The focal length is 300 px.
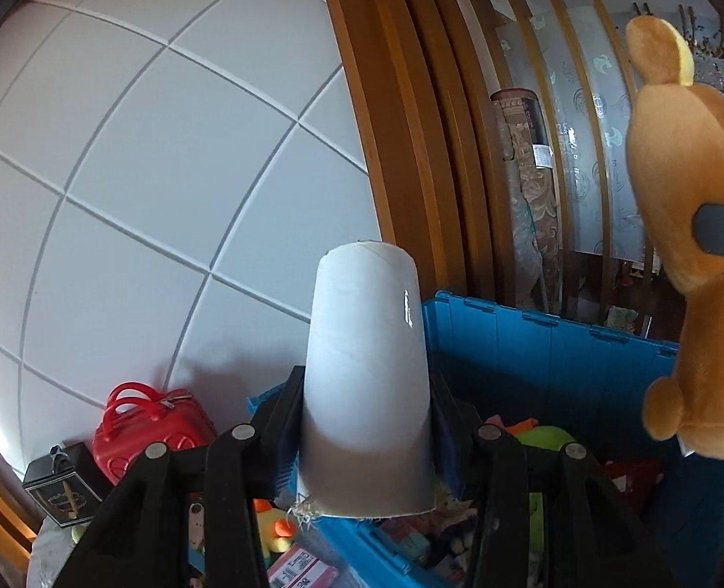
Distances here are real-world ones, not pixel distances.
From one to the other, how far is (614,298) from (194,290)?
169.2cm

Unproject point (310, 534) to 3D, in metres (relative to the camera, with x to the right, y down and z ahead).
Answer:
(-0.092, 0.423, 0.401)

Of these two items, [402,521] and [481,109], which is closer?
[402,521]

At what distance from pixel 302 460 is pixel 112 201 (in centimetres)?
69.3

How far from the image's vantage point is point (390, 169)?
2.270 ft

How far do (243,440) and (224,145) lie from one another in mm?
694

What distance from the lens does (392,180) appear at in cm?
70.0

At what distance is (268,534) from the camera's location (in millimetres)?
366

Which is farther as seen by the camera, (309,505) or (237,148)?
(237,148)

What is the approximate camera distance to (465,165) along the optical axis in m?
0.771

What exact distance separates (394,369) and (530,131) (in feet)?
3.992

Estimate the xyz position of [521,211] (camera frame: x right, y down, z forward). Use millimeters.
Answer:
(590, -306, 980)

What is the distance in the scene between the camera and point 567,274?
1233 mm

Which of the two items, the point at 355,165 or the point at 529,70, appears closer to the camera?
the point at 355,165

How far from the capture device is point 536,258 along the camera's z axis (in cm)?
99.2

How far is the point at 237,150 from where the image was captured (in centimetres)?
59.7

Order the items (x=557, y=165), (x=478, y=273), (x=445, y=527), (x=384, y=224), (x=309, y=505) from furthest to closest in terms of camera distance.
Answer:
(x=557, y=165) → (x=478, y=273) → (x=384, y=224) → (x=445, y=527) → (x=309, y=505)

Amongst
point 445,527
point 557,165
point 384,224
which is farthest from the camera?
point 557,165

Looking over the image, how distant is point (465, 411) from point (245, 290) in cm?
66.6

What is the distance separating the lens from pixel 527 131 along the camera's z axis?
0.902m

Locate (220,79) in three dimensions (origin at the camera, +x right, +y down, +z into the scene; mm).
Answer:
(-335, -509, 525)

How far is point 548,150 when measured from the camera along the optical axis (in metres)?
0.944

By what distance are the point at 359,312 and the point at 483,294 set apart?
2.988 feet
